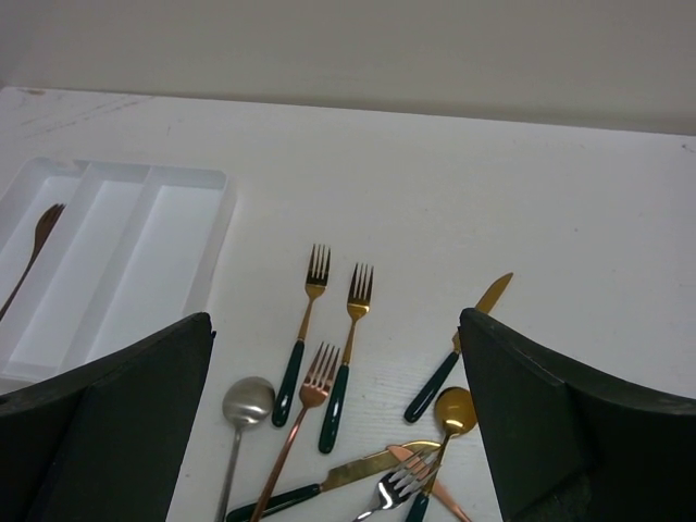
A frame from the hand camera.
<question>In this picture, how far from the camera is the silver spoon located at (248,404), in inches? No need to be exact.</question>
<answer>16</answer>
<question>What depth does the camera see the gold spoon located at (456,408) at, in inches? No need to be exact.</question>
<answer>16</answer>
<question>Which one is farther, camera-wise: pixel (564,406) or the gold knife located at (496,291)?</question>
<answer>gold knife located at (496,291)</answer>
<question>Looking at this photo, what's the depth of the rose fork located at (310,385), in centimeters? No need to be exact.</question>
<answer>41</answer>
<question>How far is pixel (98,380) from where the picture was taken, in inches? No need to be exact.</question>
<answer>3</answer>
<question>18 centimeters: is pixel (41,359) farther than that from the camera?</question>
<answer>yes</answer>
